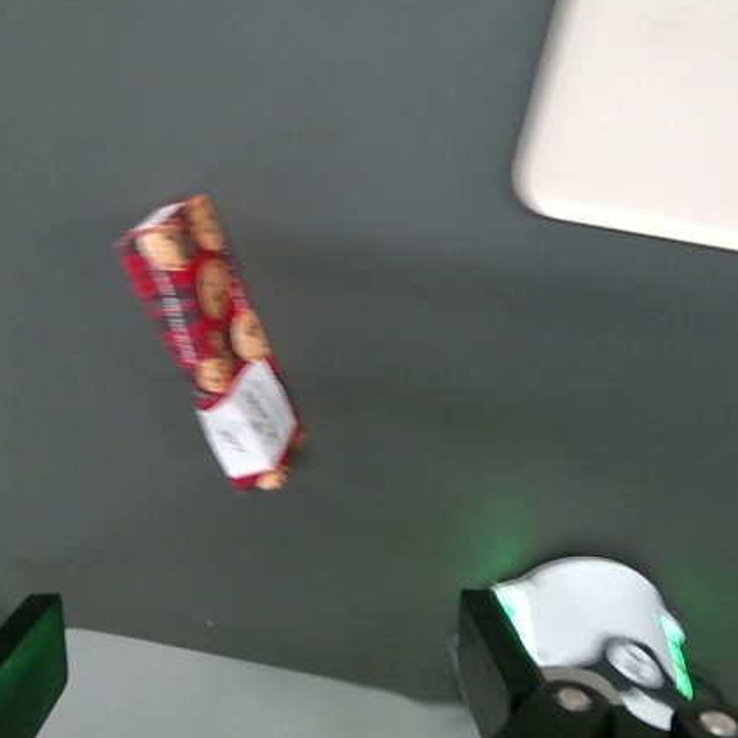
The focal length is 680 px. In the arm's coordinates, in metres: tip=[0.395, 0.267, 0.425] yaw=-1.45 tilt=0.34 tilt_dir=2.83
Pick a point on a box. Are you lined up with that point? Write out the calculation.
Box: at (213, 342)
Spot straight below the gripper: (364, 200)
Gap right in the picture: about -0.109 m
Gap up in the picture: about -0.094 m
Picture right, in the arm's axes = (cos(yaw), sin(yaw)) = (cos(-1.45), sin(-1.45)) = (0.121, -0.993)
Picture up, in the arm's axes = (-sin(yaw), cos(yaw)) = (0.993, 0.121)
Move = gap right * picture right + gap up * picture up = -0.109 * (0.121, -0.993) + (-0.094) * (0.993, 0.121) = (-0.107, 0.097) m
New position = tip + move = (0.395, 0.267) + (-0.107, 0.097) = (0.288, 0.364) m
Length of the move = sqrt((-0.107)^2 + 0.097^2) = 0.144 m
Lined up (within 0.02 m)? 0.144 >= 0.02, so no
